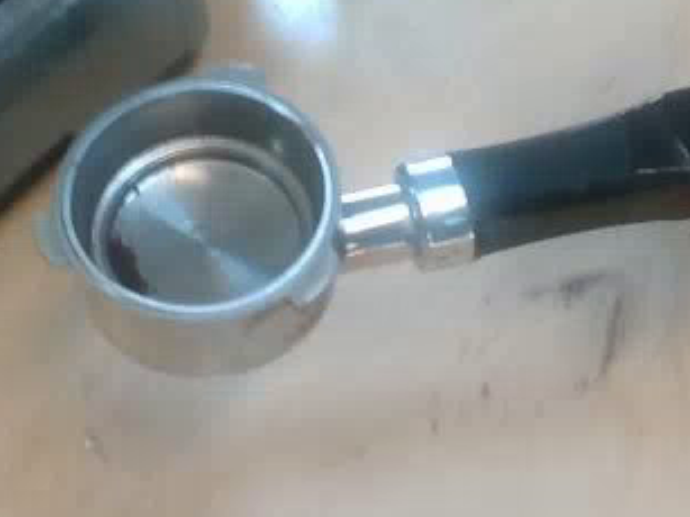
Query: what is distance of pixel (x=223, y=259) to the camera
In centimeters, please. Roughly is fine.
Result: 32 cm
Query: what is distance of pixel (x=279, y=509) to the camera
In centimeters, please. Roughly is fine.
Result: 38 cm
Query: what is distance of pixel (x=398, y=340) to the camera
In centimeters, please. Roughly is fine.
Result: 43 cm
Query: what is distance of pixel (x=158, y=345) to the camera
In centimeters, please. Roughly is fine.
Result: 30 cm
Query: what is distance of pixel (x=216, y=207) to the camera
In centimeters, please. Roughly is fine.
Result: 33 cm
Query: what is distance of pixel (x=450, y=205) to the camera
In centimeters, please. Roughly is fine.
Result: 31 cm
